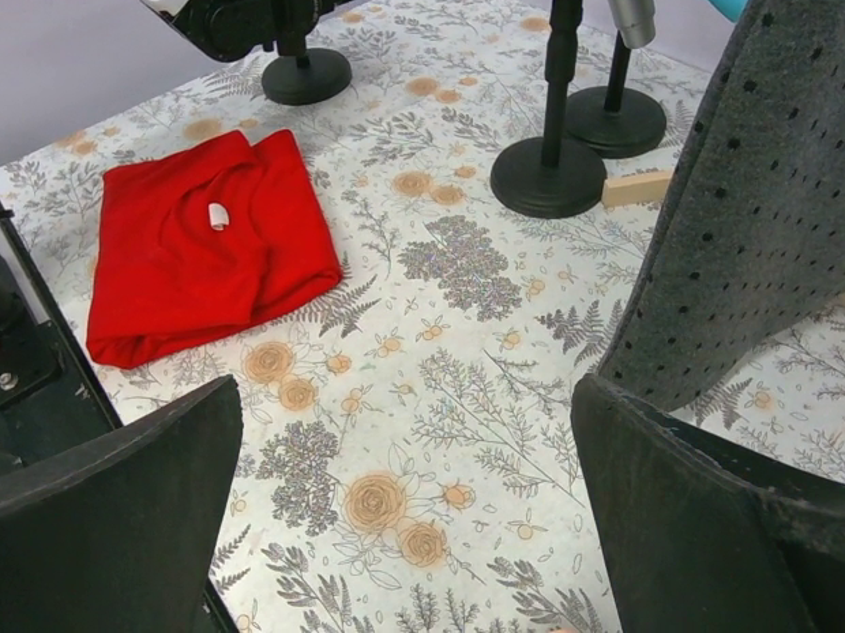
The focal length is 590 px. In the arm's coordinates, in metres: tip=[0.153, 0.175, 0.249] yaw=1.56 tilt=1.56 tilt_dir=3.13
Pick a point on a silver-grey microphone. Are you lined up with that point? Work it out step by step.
Silver-grey microphone: at (634, 34)
Going straight down, the gripper lands at: (458, 614)
Gap right in the picture ≈ 0.168 m
Gap up in the picture ≈ 0.382 m
Picture right, in the arm's axes = (cos(yaw), sin(yaw)) = (cos(1.56), sin(1.56)) = (0.011, 1.000)
Picture up, in the arm's axes = (-sin(yaw), cos(yaw)) = (-1.000, 0.011)
Move = gap right × picture right + gap up × picture up = 0.168 × (0.011, 1.000) + 0.382 × (-1.000, 0.011) = (-0.380, 0.172) m
Target = tip + move = (0.153, 0.175) + (-0.380, 0.172) = (-0.227, 0.347) m
Length of the move = √((-0.380)² + 0.172²) = 0.417 m
Lined up (within 0.02 m)? 0.417 ≥ 0.02, so no
